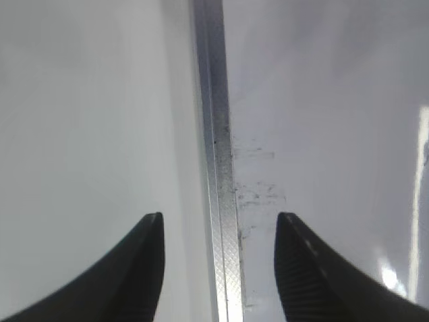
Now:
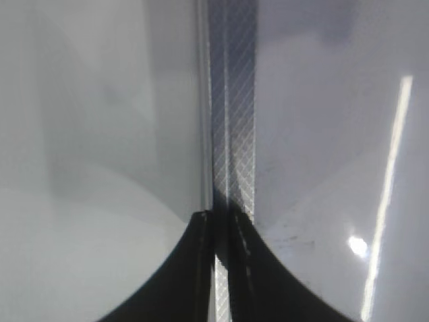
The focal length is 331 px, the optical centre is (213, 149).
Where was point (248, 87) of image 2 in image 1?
[223, 47]
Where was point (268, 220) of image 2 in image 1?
[243, 142]
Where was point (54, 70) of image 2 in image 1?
[104, 35]
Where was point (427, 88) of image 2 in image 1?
[348, 48]
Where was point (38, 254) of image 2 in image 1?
[90, 158]
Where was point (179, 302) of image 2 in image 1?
on the gripper
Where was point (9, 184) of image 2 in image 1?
[75, 108]
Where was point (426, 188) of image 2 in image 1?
[360, 123]
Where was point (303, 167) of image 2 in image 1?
[265, 103]
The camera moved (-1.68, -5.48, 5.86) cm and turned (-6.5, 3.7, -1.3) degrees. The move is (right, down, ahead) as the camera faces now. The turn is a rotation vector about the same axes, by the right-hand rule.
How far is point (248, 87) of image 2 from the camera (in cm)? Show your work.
Same point in image 1: (223, 47)
Lens distortion: small
Corrected for the turn = (223, 47) rotated by (6.5, -3.7, 1.3) degrees = (204, 4)
Disparity in y = 4 - 87 = -83 px
Pixels from centre = 4 - 149 = -145 px
Depth = (focal length · move down - pixels from centre · move ahead) / disparity = (331 · (-5.48) - (-145) · 5.86) / (-83) = (-1813.88 - (-849.7)) / (-83) = -964.18 / (-83) = 11.6 cm
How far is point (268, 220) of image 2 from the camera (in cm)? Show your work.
Same point in image 1: (243, 142)
Lens distortion: small
Corrected for the turn = (243, 142) rotated by (6.5, -3.7, 1.3) degrees = (222, 105)
Disparity in y = 105 - 220 = -115 px
Pixels from centre = 105 - 149 = -44 px
Depth = (focal length · move down - pixels from centre · move ahead) / disparity = (331 · (-5.48) - (-44) · 5.86) / (-115) = (-1813.88 - (-257.84)) / (-115) = -1556.04 / (-115) = 13.5 cm
